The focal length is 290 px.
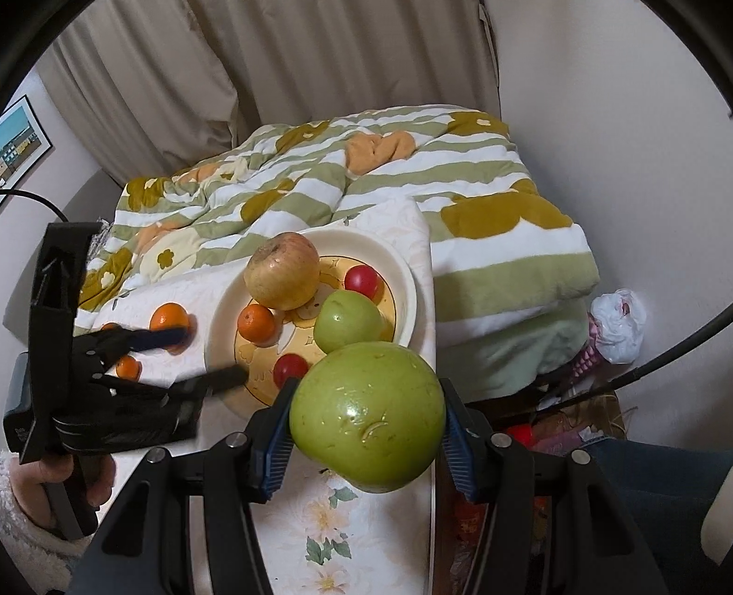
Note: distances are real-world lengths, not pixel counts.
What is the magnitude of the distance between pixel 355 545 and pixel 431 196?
0.578 meters

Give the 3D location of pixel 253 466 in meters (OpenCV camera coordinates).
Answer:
(-0.031, 0.046, 0.064)

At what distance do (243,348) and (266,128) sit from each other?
1.226 m

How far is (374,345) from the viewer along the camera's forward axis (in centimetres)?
9.7

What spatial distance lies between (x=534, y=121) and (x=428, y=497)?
3.381 feet

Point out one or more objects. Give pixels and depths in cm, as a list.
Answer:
- large green apple (368,413): 7.6 cm

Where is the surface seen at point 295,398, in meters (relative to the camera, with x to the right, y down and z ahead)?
(-0.025, 0.034, 0.092)

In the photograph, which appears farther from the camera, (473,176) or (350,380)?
(473,176)

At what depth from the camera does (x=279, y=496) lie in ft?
0.588

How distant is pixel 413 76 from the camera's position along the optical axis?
979mm

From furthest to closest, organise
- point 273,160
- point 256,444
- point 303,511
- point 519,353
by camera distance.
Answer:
point 273,160, point 519,353, point 303,511, point 256,444

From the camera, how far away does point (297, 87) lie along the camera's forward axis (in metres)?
1.033

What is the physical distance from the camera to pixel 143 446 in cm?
9.2

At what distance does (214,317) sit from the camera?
25.8 centimetres

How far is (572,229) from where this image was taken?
1.152 ft

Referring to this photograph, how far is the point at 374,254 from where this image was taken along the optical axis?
266 mm

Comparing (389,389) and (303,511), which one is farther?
(303,511)

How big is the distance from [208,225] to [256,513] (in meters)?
0.795
